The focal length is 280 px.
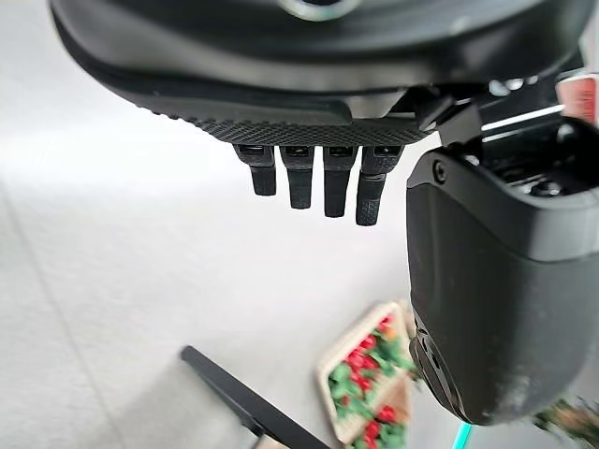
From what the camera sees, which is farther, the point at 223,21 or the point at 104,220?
the point at 104,220

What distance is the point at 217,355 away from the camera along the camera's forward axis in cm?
65.7

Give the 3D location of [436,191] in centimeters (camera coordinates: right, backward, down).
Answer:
(3.2, -7.6, -1.1)

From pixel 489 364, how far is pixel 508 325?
1.6 centimetres

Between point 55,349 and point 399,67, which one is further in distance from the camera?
point 55,349

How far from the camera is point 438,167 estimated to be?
0.07m

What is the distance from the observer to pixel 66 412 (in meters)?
0.47

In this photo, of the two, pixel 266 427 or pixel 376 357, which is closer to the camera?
pixel 266 427

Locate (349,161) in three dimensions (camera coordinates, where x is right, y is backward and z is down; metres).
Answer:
(0.014, -0.119, -0.030)

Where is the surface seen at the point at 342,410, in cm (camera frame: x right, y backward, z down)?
(8.2, -89.5, 55.6)

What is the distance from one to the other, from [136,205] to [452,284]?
1.915ft

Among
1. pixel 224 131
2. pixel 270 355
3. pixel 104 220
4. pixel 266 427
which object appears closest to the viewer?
pixel 224 131

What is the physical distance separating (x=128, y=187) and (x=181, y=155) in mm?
116

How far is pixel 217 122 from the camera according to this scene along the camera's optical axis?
2.85 inches

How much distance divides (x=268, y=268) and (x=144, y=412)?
383 mm

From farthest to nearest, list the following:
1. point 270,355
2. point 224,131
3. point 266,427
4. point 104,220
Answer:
point 270,355
point 104,220
point 266,427
point 224,131

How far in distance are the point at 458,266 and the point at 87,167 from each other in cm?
58.8

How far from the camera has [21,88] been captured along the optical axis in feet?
1.33

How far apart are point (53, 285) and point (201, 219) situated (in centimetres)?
26.3

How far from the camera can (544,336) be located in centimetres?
6.2

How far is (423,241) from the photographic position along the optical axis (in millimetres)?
89

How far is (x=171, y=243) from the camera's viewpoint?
57.1 cm

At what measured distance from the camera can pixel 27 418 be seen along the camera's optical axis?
1.407ft
